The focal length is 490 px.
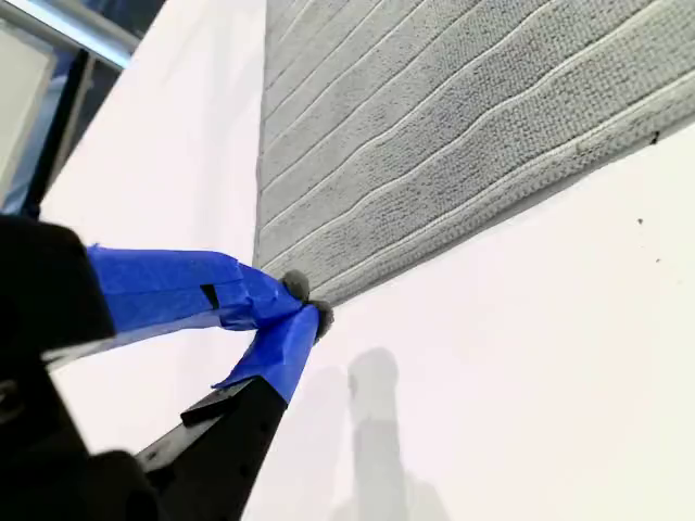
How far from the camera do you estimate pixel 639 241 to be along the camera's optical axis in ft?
0.302

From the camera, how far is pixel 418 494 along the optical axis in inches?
4.32

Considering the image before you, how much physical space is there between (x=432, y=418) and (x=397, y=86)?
104 millimetres

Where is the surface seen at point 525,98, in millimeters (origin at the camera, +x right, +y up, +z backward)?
(43, 40, -121)

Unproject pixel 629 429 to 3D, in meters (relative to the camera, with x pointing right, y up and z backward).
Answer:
(0.048, -0.029, -0.084)

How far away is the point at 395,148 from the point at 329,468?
9.4 centimetres

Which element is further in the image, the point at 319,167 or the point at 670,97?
the point at 319,167

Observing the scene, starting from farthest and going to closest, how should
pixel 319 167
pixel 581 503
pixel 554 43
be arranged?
1. pixel 319 167
2. pixel 554 43
3. pixel 581 503

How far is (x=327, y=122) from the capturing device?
0.609 ft

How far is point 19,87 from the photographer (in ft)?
2.279

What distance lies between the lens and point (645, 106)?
0.099m

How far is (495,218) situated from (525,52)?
46mm

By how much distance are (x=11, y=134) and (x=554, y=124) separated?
793 mm

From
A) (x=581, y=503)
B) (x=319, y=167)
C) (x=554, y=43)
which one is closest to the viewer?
(x=581, y=503)

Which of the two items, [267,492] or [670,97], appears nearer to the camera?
[670,97]

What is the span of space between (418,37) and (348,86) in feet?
0.107

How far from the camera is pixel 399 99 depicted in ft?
0.515

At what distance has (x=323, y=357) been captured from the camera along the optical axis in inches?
5.74

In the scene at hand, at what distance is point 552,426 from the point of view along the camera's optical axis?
0.094m

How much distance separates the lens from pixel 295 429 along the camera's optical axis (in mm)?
145

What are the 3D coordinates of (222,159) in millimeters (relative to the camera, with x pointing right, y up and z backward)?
(-65, 51, -246)

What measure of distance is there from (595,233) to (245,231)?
0.142m
